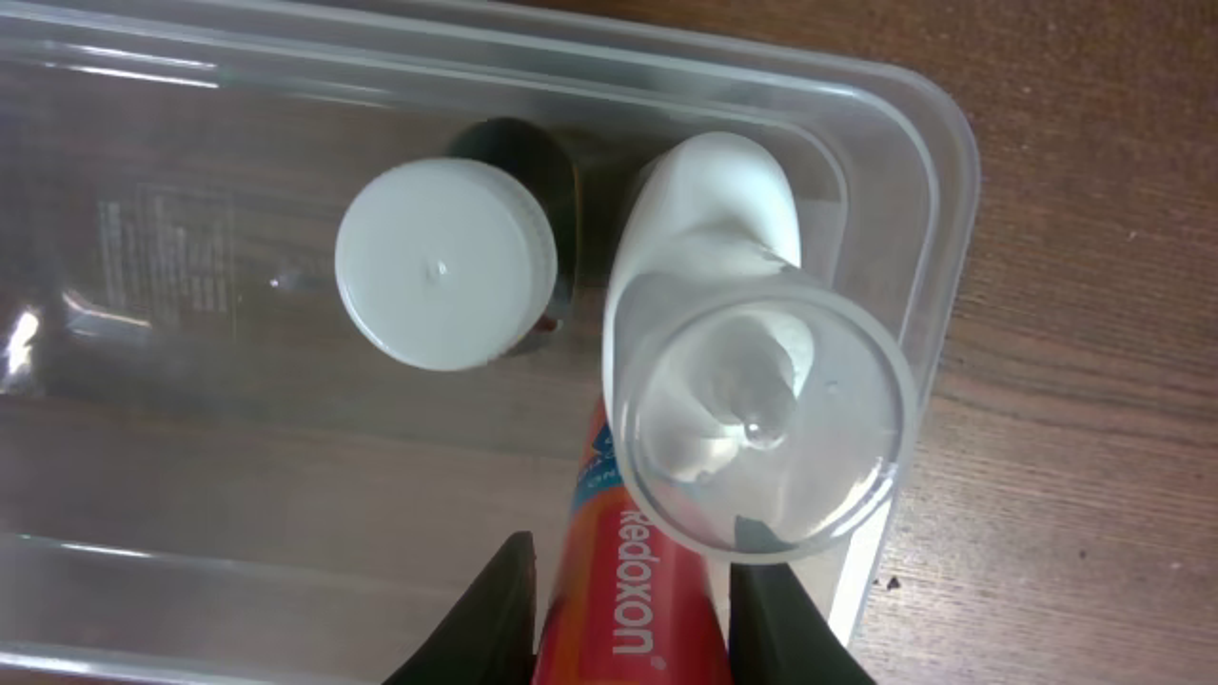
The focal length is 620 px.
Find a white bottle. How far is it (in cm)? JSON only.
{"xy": [758, 381], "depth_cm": 6.6}
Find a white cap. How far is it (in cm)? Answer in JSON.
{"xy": [446, 257], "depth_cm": 8.5}
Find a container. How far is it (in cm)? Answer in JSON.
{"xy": [273, 486], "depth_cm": 22.5}
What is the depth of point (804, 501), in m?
0.068
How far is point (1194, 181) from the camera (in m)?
0.193
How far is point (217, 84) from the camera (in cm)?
18.9
